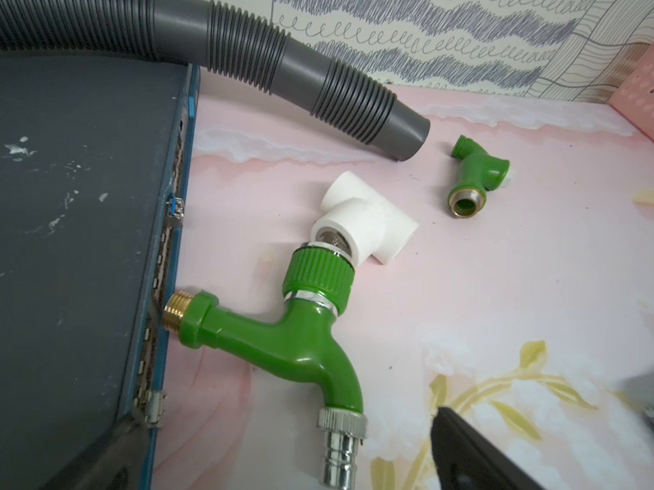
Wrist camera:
Is a green tap visible? yep
Does the photo show a dark case? yep
